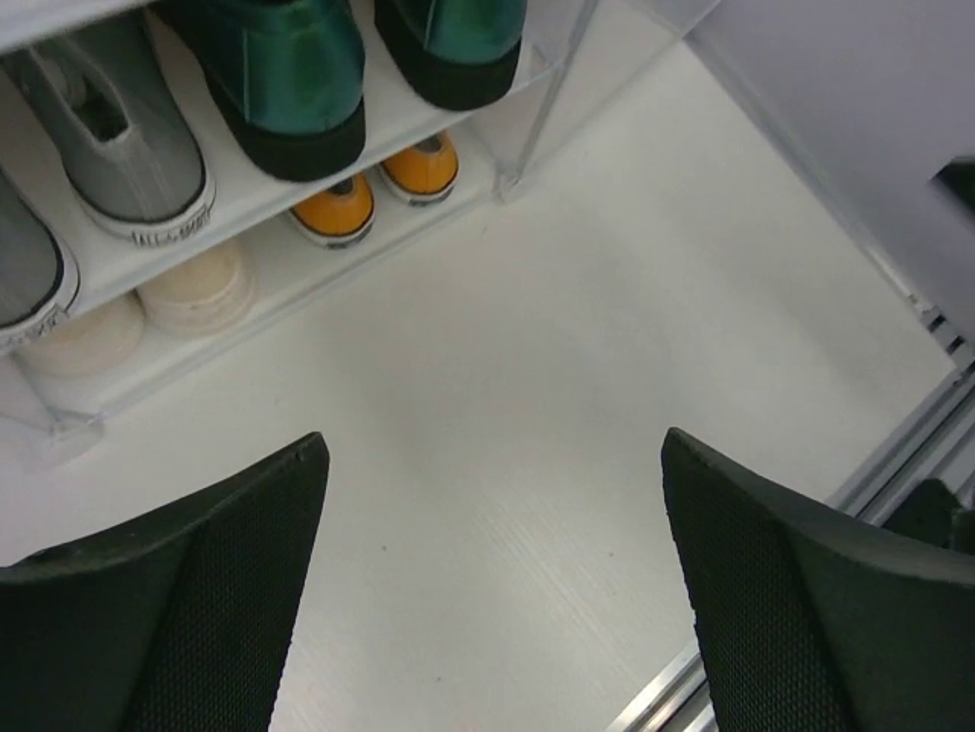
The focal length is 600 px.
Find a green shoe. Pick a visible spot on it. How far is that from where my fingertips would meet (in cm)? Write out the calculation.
Where the fingertips would meet: at (489, 444), depth ≈ 14.9 cm
Green shoe: at (454, 49), depth ≈ 33.2 cm
Ahead = object depth - fingertip depth = 33.2 - 14.9 = 18.3 cm
Right of the fingertips ≈ -2.1 cm
Down from the fingertips ≈ -19.7 cm
Total distance = sqrt(ahead^2 + right^2 + down^2) = sqrt(18.3^2 + (-2.1)^2 + (-19.7)^2) = 27.0 cm
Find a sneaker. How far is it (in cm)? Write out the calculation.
Pixel: (337, 217)
Opposite edges: (303, 234), (374, 199)
Apparent span = sqrt((374 - 303)^2 + (234 - 199)^2) = 79 px
Real span ≈ 6.0 cm
Depth = focal length * real span / apparent span = 600 * 6.0 / 79 = 45.6 cm
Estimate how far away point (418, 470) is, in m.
0.459
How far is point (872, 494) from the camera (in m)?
0.534
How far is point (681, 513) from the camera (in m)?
0.132
